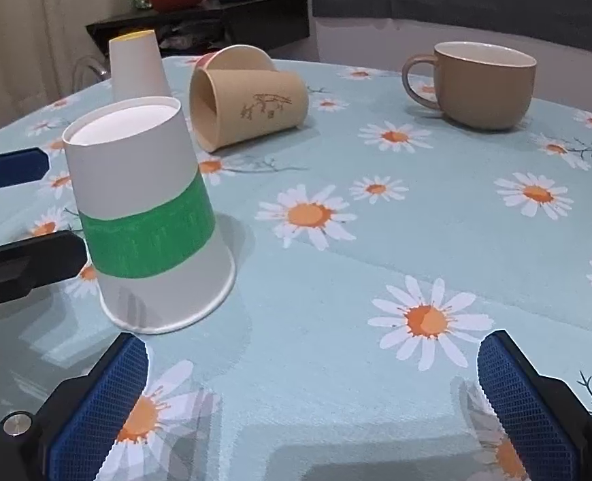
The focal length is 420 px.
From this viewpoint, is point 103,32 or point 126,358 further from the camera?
point 103,32

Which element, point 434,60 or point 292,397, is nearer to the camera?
point 292,397

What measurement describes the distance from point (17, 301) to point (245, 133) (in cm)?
20.9

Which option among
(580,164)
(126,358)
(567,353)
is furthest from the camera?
(580,164)

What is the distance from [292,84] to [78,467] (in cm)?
31.8

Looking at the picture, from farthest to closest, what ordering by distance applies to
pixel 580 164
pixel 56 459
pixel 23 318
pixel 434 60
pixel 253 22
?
pixel 253 22 → pixel 434 60 → pixel 580 164 → pixel 23 318 → pixel 56 459

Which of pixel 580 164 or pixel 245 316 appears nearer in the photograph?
pixel 245 316

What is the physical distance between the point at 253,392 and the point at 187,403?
0.088 ft

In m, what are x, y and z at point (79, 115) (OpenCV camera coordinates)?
(-0.275, -0.155, 0.464)

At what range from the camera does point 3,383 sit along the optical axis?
0.156m

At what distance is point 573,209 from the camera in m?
0.240

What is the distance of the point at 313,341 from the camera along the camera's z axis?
17.7cm

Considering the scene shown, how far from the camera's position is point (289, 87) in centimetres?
32.7

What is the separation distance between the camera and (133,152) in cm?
14.4

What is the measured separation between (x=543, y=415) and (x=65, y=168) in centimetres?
38.6

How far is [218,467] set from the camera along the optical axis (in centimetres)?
13.1

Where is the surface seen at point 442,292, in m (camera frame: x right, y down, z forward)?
(0.071, 0.025, 0.193)

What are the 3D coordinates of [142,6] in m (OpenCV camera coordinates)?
(-0.522, -0.776, 1.178)

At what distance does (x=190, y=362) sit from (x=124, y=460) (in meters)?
0.053

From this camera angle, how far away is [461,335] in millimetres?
171

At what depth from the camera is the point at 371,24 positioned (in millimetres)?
976

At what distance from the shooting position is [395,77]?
1.606ft

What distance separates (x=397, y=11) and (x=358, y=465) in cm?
104.6
